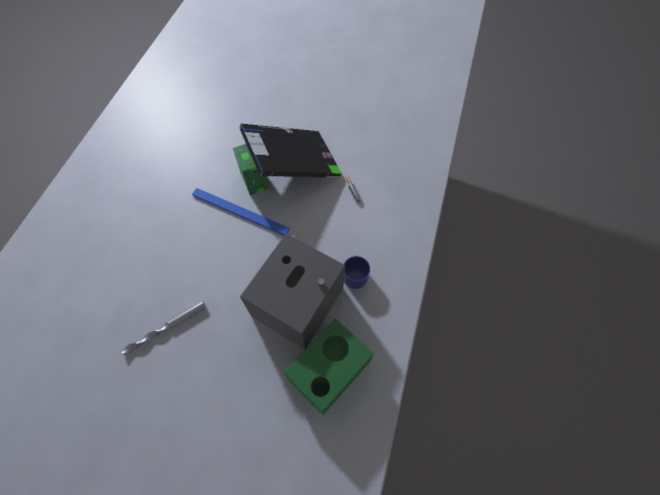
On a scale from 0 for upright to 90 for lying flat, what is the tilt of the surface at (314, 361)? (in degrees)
90 deg
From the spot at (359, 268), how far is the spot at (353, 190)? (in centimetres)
12 centimetres
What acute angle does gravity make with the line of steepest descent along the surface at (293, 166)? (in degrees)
60 deg
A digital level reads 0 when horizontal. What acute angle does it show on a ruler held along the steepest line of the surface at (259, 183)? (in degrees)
90 deg
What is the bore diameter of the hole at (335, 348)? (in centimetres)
3 centimetres
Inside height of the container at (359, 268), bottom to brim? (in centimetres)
2 centimetres
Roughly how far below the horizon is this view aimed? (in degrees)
64 deg
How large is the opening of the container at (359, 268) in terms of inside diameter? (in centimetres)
3 centimetres
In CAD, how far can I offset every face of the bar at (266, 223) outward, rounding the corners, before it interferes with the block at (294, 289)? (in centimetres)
4 centimetres
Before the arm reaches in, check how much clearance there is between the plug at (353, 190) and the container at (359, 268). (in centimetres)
10 centimetres
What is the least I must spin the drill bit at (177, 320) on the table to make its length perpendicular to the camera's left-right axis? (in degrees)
56 deg
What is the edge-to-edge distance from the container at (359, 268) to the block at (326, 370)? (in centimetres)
6 centimetres
